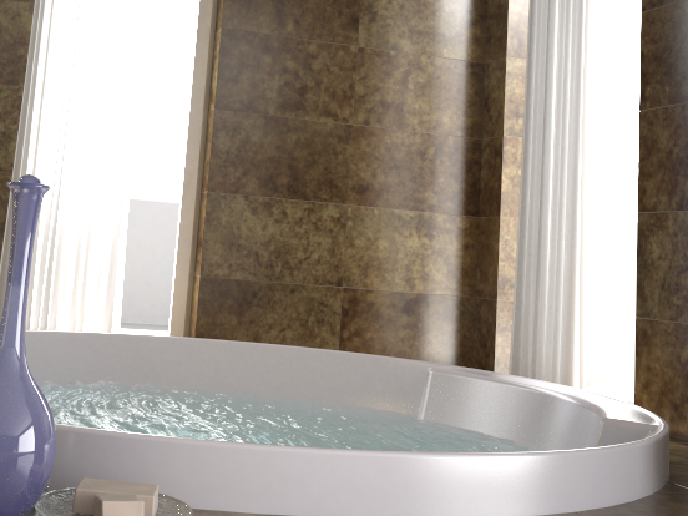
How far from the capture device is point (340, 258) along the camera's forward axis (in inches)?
189

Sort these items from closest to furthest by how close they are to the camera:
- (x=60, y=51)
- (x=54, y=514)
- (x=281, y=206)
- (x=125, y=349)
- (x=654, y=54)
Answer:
(x=54, y=514) → (x=125, y=349) → (x=654, y=54) → (x=60, y=51) → (x=281, y=206)

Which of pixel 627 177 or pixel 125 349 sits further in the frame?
pixel 627 177

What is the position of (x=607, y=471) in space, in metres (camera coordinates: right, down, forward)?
(0.40, 0.32, 1.78)

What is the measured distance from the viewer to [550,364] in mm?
4285

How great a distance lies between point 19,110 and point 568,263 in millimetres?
2251

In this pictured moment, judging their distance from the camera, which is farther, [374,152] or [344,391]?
[374,152]

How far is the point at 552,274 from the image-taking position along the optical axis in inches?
169

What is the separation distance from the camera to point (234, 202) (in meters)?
4.62

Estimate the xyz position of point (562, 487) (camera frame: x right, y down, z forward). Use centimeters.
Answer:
(32, 33, 170)

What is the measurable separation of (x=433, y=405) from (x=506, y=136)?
2.17 meters

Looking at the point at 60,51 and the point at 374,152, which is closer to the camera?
the point at 60,51

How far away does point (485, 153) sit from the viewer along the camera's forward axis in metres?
4.98

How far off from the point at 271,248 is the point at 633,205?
1563 millimetres

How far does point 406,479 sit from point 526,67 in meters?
3.26

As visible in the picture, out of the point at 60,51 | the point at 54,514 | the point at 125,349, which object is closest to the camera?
the point at 54,514

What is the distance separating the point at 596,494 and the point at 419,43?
11.2ft

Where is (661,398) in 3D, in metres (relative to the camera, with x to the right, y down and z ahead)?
(1.02, 0.44, 3.74)

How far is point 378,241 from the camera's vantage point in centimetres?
485

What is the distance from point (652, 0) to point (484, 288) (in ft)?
5.23

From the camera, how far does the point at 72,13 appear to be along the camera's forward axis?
4325 mm

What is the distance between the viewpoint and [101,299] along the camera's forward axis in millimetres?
4438

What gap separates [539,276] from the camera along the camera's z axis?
4387mm
